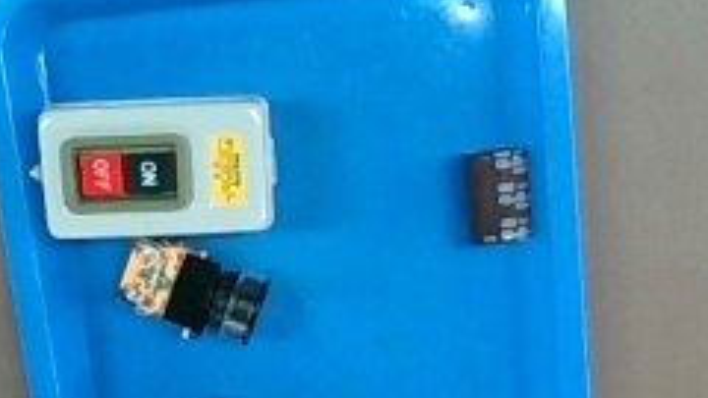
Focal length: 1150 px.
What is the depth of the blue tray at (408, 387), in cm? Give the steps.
Physical span ≈ 26.1 cm
Edge pixels: (20, 319), (580, 254)
Span in pixels = √((580 - 20)² + (319 - 254)²) = 564 px
Depth = focal length × physical span / span in pixels = 1150 × 26.1 / 564 = 53.2 cm
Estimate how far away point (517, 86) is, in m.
0.530
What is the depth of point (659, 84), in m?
0.538
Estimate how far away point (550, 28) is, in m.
0.506
